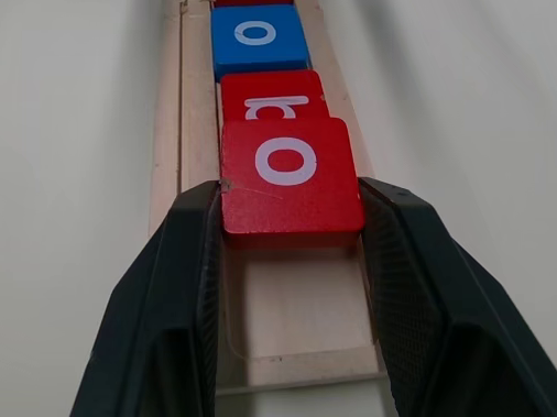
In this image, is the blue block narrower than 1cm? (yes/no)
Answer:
No
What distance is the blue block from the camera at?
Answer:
13.4cm
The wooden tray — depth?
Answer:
9.6cm
